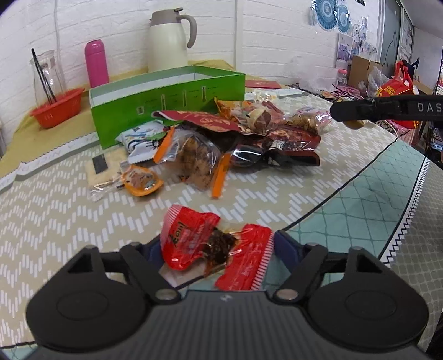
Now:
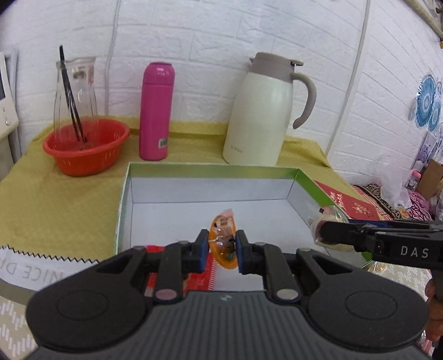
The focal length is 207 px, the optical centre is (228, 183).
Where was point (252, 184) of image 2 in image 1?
[165, 82]
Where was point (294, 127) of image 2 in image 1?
[190, 48]
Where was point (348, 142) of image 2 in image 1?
[253, 53]
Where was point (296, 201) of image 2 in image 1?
hidden
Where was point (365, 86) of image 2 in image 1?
[251, 8]
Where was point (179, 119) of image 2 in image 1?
[115, 74]
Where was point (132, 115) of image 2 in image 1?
[83, 83]
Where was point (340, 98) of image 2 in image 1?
[231, 23]
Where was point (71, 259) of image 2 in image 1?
[65, 145]
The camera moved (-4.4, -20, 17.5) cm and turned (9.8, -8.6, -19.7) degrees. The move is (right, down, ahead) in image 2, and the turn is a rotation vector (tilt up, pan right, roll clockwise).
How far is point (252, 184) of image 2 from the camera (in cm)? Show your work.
Same point in image 1: (165, 82)
Lens distortion: too large to triangulate
Depth by eye ≈ 33.6 cm
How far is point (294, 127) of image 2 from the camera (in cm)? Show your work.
Same point in image 1: (190, 48)
Lens distortion: too large to triangulate
Depth by eye ≈ 40.5 cm
